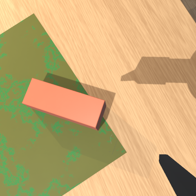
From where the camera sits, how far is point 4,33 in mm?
422

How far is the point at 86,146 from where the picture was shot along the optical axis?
1.191 feet

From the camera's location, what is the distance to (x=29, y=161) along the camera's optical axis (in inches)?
14.36

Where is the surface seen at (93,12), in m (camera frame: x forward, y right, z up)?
(0.417, -0.007, 0.151)

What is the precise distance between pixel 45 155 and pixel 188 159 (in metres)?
0.213

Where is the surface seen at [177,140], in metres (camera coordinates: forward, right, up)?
(0.355, 0.118, -0.063)

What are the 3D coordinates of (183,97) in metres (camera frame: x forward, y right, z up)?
(0.369, 0.132, 0.000)

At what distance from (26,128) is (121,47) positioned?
20.3 centimetres

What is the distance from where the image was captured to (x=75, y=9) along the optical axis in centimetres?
42.1

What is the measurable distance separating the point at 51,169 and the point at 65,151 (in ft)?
0.111

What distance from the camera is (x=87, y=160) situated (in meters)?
0.358

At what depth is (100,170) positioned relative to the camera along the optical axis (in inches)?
13.92

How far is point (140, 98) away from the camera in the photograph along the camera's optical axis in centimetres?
37.4

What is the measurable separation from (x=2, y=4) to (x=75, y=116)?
0.882 feet

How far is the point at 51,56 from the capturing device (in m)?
0.403

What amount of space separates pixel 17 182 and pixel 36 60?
0.650 ft

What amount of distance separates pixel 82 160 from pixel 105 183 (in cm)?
4.7

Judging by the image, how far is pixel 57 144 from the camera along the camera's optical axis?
36.7 cm
